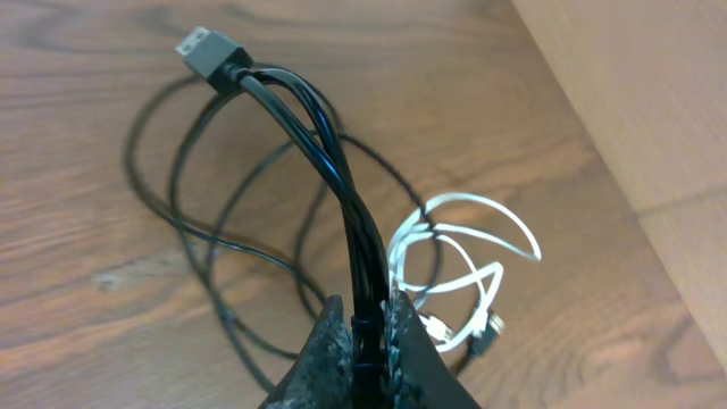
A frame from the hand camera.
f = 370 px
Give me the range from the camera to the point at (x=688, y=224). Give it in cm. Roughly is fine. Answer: The point at (x=688, y=224) sits about 41 cm away.
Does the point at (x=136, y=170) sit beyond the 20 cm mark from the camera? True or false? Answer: true
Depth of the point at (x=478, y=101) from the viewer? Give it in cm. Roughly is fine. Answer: It's 43 cm away.
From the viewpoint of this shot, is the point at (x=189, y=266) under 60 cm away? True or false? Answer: true
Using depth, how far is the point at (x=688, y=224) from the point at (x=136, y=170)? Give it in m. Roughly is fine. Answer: That's roughly 0.56 m.
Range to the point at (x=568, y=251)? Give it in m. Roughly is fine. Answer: I'd say 0.40 m.
